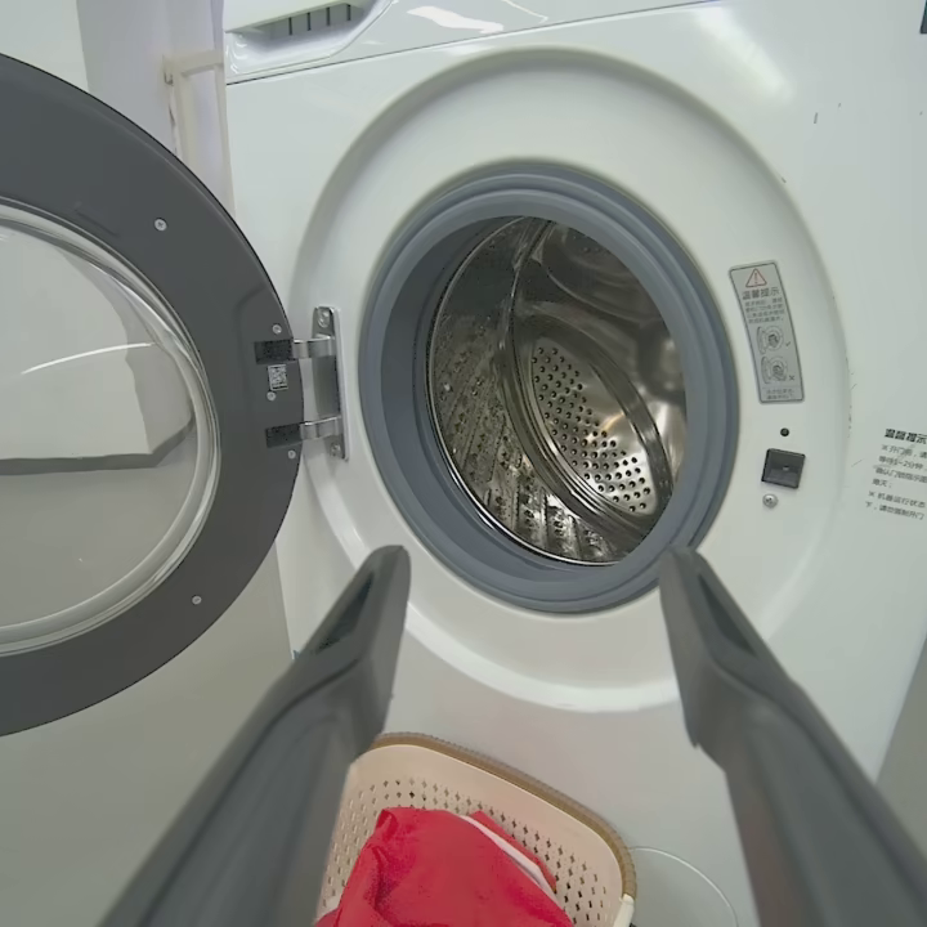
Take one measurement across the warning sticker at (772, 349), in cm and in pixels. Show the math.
Real size ≈ 8.2 cm
Endpoints: (752, 264), (785, 402)
Apparent size = sqrt((785 - 752)^2 + (402 - 264)^2) = 142 px
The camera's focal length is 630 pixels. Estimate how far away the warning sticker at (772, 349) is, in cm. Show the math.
Distance from the camera = focal length * real size / apparent size = 630 * 8.2 / 142 = 36.4 cm
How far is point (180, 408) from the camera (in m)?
0.469
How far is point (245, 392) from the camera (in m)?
0.508
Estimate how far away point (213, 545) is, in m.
0.518
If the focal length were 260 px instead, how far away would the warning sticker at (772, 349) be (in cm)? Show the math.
Distance from the camera = focal length * real size / apparent size = 260 * 8.2 / 142 = 15.0 cm
